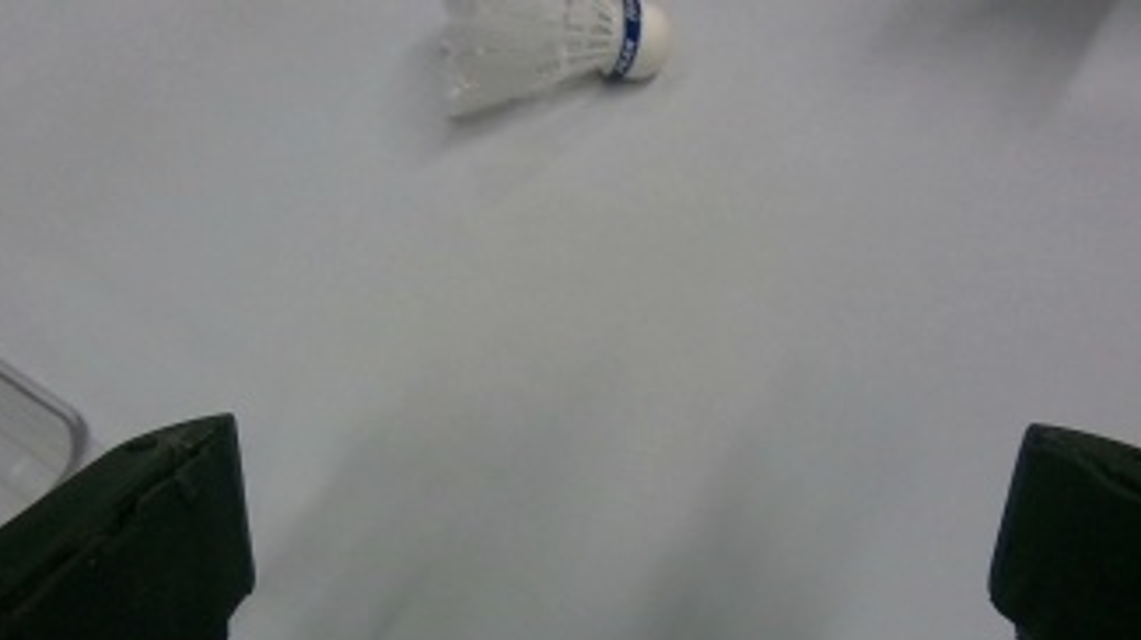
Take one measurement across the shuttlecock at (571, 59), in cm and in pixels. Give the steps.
Physical size ≈ 7.8 cm
Endpoints: (446, 59), (666, 59)
Size in the image = 666 − 446 = 220 px
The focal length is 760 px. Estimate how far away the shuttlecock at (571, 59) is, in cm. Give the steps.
Depth = focal length × physical size / size in the image = 760 × 7.8 / 220 = 26.9 cm
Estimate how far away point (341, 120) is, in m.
0.274
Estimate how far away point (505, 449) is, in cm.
21.4
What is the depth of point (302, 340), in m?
0.231
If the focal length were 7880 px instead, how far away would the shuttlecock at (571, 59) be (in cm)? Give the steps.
Depth = focal length × physical size / size in the image = 7880 × 7.8 / 220 = 279.4 cm
